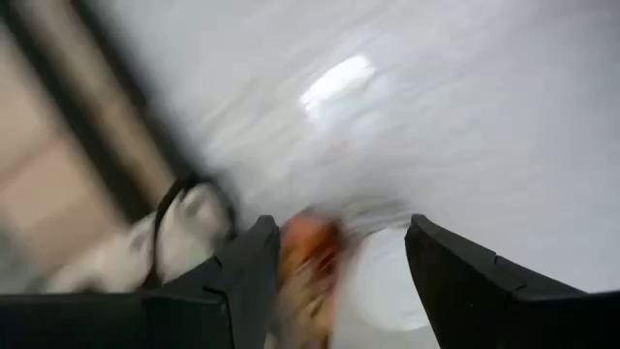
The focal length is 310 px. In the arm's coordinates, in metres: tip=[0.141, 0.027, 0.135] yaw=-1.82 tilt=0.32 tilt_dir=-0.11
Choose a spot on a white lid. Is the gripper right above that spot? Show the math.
White lid: at (382, 285)
Going straight down, the gripper lands at: (334, 196)
Gap right in the image: about 0.019 m
Gap up in the image: about -0.030 m
Image right, in the arm's axes = (cos(yaw), sin(yaw)) = (cos(-1.82), sin(-1.82)) = (-0.247, -0.969)
Image up, in the arm's axes = (-sin(yaw), cos(yaw)) = (0.969, -0.247)
Move = gap right * image right + gap up * image up = 0.019 * (-0.247, -0.969) + (-0.030) * (0.969, -0.247) = (-0.034, -0.011) m
New position = tip + move = (0.141, 0.027) + (-0.034, -0.011) = (0.107, 0.016) m
Distance to move = sqrt((-0.034)^2 + (-0.011)^2) = 0.036 m
Lined up (within 0.02 m)? 0.036 >= 0.02, so no
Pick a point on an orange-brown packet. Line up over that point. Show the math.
Orange-brown packet: at (309, 262)
Going straight down, the gripper lands at: (334, 196)
Gap right in the image: about -0.015 m
Gap up in the image: about -0.030 m
Image right, in the arm's axes = (cos(yaw), sin(yaw)) = (cos(-1.82), sin(-1.82)) = (-0.247, -0.969)
Image up, in the arm's axes = (-sin(yaw), cos(yaw)) = (0.969, -0.247)
Move = gap right * image right + gap up * image up = -0.015 * (-0.247, -0.969) + (-0.030) * (0.969, -0.247) = (-0.025, 0.022) m
New position = tip + move = (0.141, 0.027) + (-0.025, 0.022) = (0.116, 0.049) m
Distance to move = sqrt((-0.025)^2 + 0.022^2) = 0.033 m
Lined up before the move (within 0.02 m)? 0.033 >= 0.02, so no
